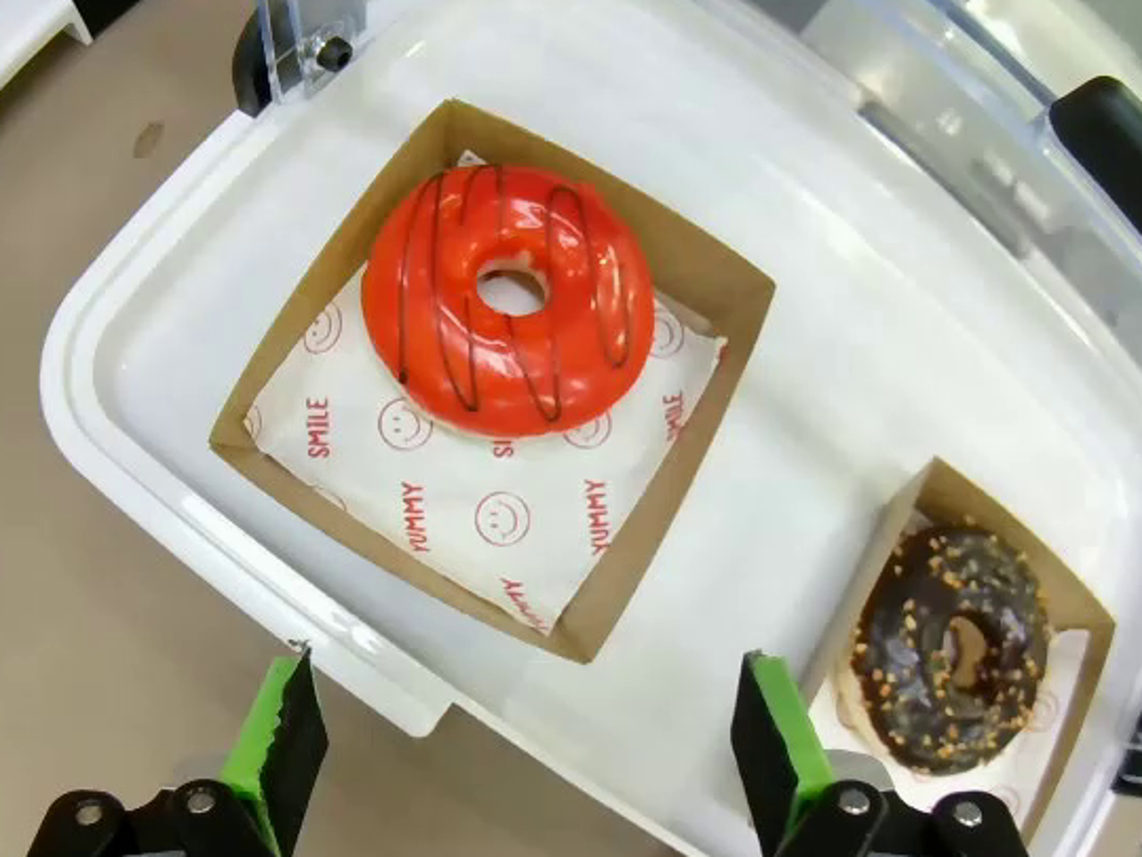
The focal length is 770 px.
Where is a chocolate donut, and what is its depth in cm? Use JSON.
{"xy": [944, 668], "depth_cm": 22.6}
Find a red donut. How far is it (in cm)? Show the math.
Pixel: (495, 372)
Endpoints: (364, 300), (653, 300)
Apparent size = 653 - 364 = 289 px
Real size ~ 8.9 cm
Depth = focal length * real size / apparent size = 770 * 8.9 / 289 = 23.7 cm
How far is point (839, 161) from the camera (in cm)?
29.0
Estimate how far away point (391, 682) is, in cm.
21.4
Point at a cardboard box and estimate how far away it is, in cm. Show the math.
Pixel: (718, 292)
Endpoints: (389, 568), (611, 175)
Apparent size = sqrt((611 - 389)**2 + (568 - 175)**2) = 451 px
Real size ~ 14.6 cm
Depth = focal length * real size / apparent size = 770 * 14.6 / 451 = 24.9 cm
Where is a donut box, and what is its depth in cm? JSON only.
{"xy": [940, 497], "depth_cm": 24.9}
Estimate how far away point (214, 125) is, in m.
0.262
